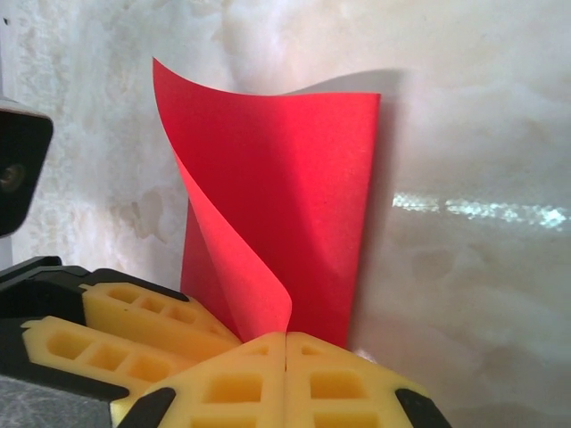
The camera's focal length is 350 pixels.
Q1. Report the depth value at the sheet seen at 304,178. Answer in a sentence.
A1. The camera is separated from the sheet seen at 304,178 by 102 mm.

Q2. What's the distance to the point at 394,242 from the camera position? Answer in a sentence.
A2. The camera sees the point at 394,242 at a depth of 88 mm.

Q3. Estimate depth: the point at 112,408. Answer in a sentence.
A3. The distance between the lens and the point at 112,408 is 83 mm.

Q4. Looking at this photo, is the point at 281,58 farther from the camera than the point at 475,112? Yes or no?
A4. yes

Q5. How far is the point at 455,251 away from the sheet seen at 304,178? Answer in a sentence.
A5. The distance from the point at 455,251 to the sheet seen at 304,178 is 44 mm.

